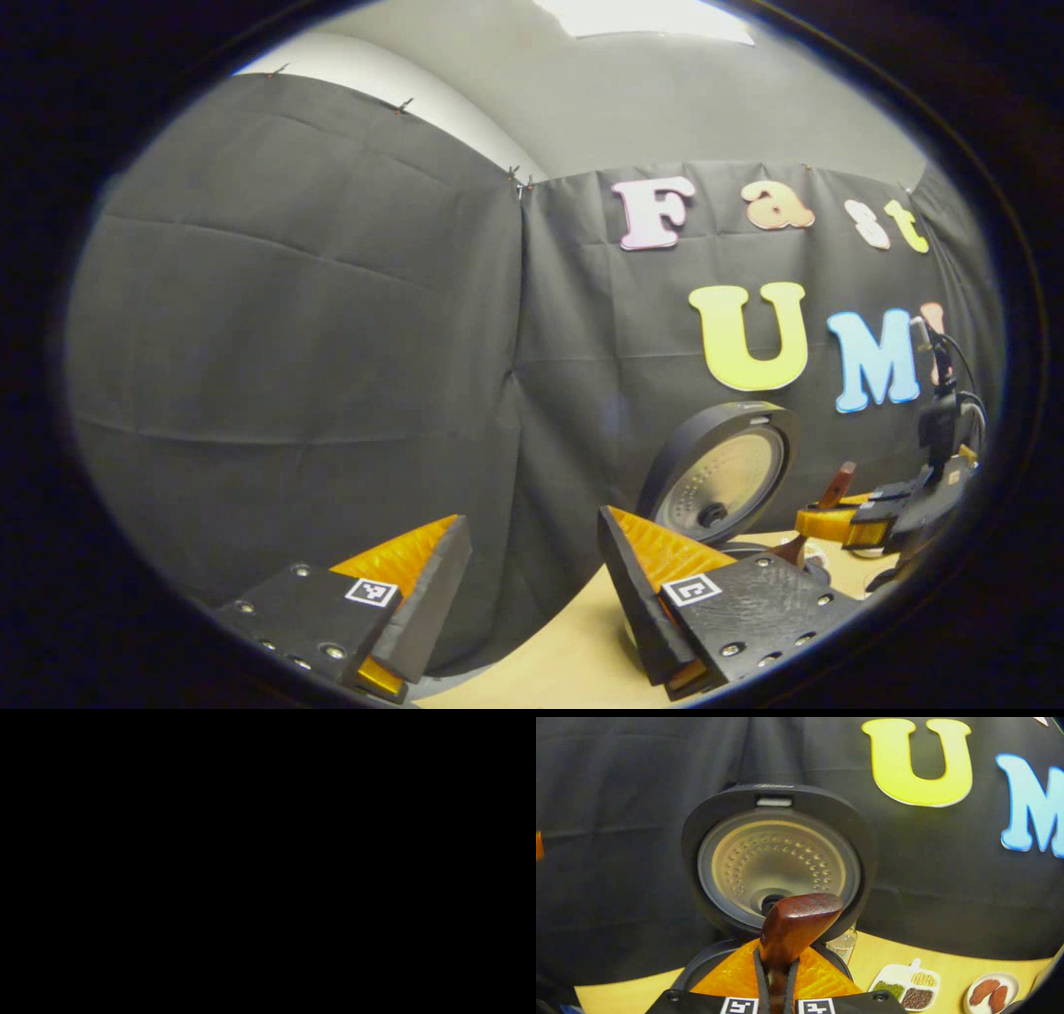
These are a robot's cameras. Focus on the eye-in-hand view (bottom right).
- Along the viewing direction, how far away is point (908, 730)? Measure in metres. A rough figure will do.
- 0.48 m.
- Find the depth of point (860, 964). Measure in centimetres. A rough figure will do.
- 48 cm.
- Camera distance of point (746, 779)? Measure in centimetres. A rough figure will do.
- 91 cm.
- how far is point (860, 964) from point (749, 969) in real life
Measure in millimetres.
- 476 mm.
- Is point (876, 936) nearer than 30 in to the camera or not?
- Yes.
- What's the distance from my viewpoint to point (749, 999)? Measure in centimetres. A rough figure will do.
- 7 cm.
